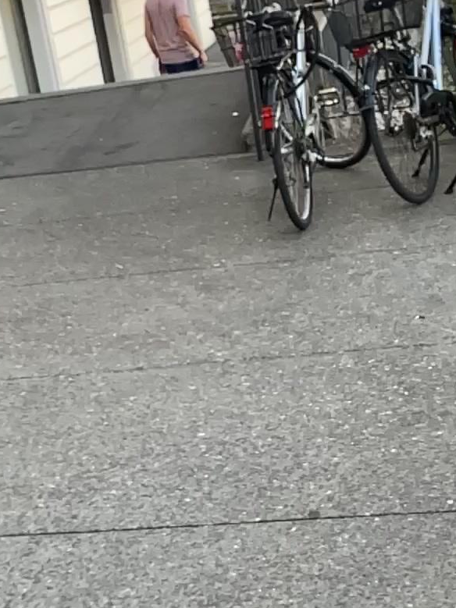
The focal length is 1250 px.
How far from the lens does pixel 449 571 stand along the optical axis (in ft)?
8.67

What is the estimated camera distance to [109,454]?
347 cm

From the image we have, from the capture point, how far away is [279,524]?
294 centimetres

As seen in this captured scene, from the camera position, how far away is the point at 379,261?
192 inches

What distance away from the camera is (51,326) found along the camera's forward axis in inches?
183

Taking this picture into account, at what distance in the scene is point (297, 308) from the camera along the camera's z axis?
4.46m
